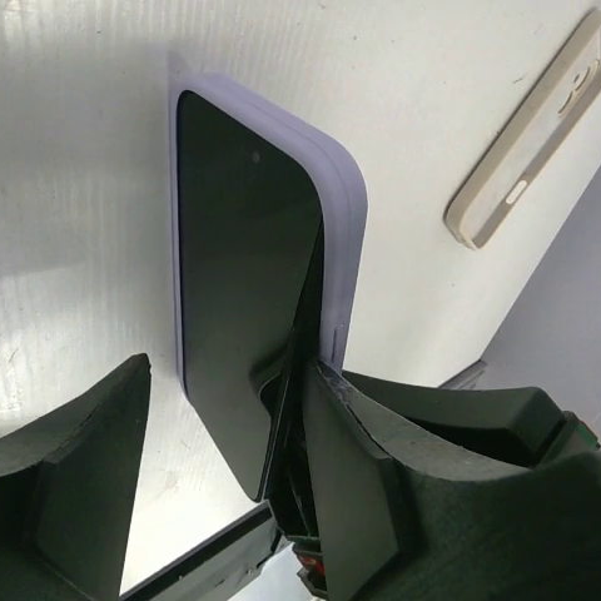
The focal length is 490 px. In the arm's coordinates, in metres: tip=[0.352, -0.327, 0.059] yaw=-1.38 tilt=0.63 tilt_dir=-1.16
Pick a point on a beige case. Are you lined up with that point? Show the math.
Beige case: at (566, 90)
Where the gripper would land, going straight down: (147, 281)
Error right in the picture ≈ 0.262 m
Error up in the picture ≈ 0.017 m
Picture right, in the arm's axes = (cos(yaw), sin(yaw)) = (cos(-1.38), sin(-1.38)) = (0.190, -0.982)
Picture up, in the arm's axes = (-sin(yaw), cos(yaw)) = (0.982, 0.190)
Move = error right · picture right + error up · picture up = 0.262 · (0.190, -0.982) + 0.017 · (0.982, 0.190) = (0.066, -0.254) m
New position = tip + move = (0.352, -0.327) + (0.066, -0.254) = (0.418, -0.581) m
Length of the move = √(0.066² + (-0.254)²) = 0.262 m
Lined up (within 0.02 m)? 0.262 ≥ 0.02, so no
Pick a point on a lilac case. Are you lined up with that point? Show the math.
Lilac case: at (334, 174)
Where the gripper would land, going straight down: (147, 281)
Error right in the picture ≈ 0.017 m
Error up in the picture ≈ 0.066 m
Picture right, in the arm's axes = (cos(yaw), sin(yaw)) = (cos(-1.38), sin(-1.38)) = (0.190, -0.982)
Picture up, in the arm's axes = (-sin(yaw), cos(yaw)) = (0.982, 0.190)
Move = error right · picture right + error up · picture up = 0.017 · (0.190, -0.982) + 0.066 · (0.982, 0.190) = (0.068, -0.004) m
New position = tip + move = (0.352, -0.327) + (0.068, -0.004) = (0.420, -0.331) m
Length of the move = √(0.068² + (-0.004)²) = 0.068 m
Lined up (within 0.02 m)? 0.068 ≥ 0.02, so no
